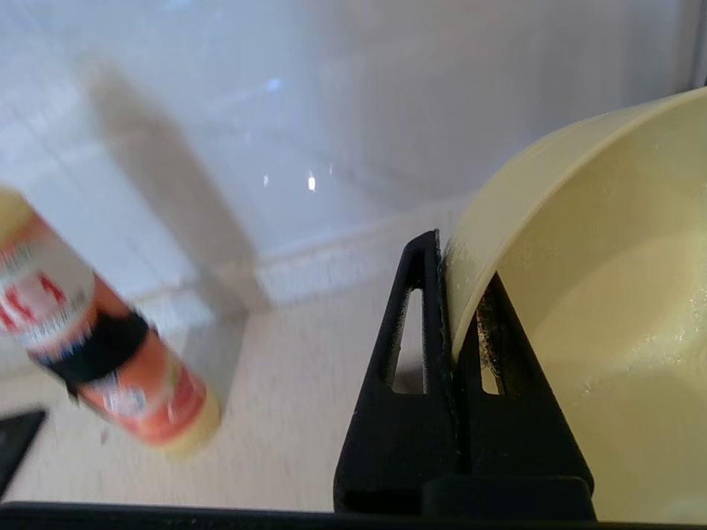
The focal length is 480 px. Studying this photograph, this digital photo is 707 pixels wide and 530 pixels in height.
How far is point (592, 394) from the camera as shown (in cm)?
15.8

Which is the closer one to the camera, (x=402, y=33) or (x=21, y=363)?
(x=402, y=33)

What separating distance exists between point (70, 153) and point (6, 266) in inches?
6.11

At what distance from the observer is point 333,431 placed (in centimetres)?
32.2

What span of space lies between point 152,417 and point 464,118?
0.291 metres

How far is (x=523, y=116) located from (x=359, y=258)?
172 millimetres

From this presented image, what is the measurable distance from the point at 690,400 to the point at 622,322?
0.033m

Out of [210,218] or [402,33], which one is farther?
[210,218]

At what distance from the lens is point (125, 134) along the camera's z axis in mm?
352

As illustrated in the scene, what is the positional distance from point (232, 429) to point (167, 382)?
0.067 metres

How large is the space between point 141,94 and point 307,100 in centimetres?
11.1

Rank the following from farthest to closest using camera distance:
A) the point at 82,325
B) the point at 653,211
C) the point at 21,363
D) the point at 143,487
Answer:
the point at 21,363, the point at 143,487, the point at 82,325, the point at 653,211

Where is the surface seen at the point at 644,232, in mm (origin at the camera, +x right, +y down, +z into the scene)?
(96, -11, 149)

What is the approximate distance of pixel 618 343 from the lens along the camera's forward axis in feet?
0.525

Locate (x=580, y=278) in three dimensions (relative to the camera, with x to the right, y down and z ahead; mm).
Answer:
(76, 4, 154)

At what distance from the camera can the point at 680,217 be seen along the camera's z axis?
0.146m

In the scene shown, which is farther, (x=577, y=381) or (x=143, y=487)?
(x=143, y=487)

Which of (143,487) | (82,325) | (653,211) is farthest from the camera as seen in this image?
(143,487)

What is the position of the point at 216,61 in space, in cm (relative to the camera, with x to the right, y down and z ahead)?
(-8.9, -13.3, 31.9)

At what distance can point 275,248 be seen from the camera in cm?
41.2

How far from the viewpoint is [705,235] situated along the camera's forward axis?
147mm

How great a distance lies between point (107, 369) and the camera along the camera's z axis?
28.4 centimetres

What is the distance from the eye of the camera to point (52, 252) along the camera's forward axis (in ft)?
0.834
